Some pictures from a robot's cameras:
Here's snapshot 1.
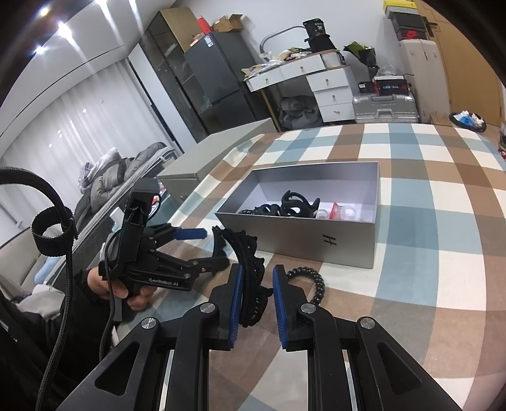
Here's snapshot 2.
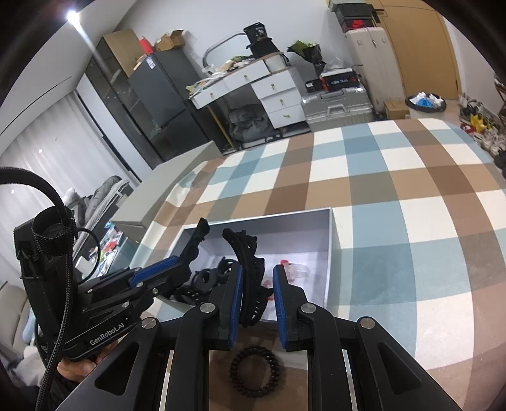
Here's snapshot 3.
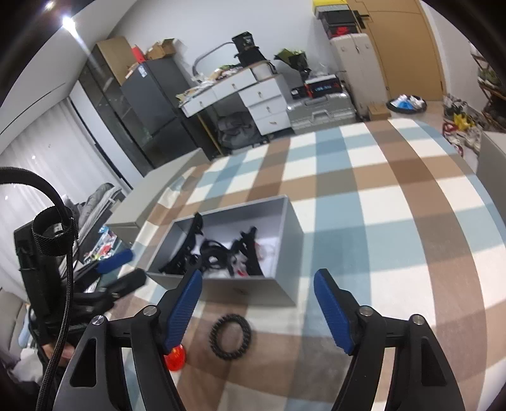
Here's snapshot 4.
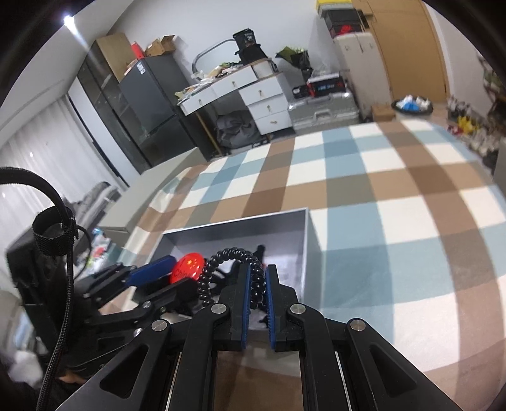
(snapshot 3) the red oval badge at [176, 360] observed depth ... 6.8 inches
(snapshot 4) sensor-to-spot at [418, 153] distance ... 8.8 inches
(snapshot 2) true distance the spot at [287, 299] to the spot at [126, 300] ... 4.7 inches
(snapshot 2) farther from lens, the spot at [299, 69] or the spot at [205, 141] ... the spot at [205, 141]
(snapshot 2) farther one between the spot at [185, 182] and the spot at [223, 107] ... the spot at [223, 107]
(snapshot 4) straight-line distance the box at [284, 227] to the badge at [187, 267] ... 4.0 inches
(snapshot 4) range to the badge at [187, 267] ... 7.0 inches
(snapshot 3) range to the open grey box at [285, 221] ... 7.0 inches
